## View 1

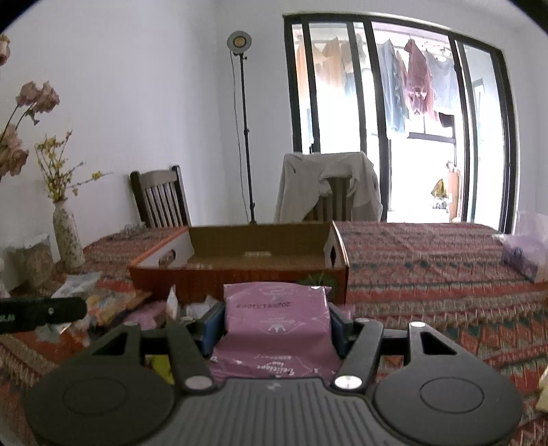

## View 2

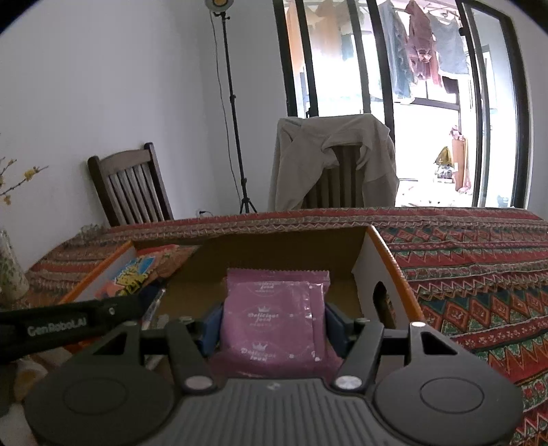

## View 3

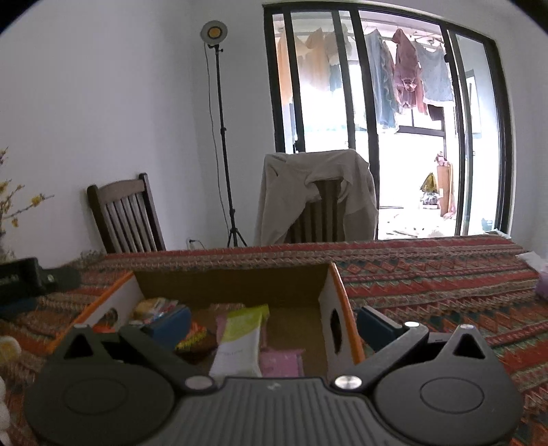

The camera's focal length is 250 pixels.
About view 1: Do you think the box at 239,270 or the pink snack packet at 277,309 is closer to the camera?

The pink snack packet.

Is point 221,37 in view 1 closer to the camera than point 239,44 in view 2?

Nope.

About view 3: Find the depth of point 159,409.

Approximately 4.3 cm.

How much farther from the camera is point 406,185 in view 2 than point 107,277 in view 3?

255.1 cm.

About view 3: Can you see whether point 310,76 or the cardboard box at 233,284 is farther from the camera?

Point 310,76.

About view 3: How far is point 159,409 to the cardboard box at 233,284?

Approximately 33.9 cm.

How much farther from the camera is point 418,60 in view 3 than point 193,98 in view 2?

39.7 cm.

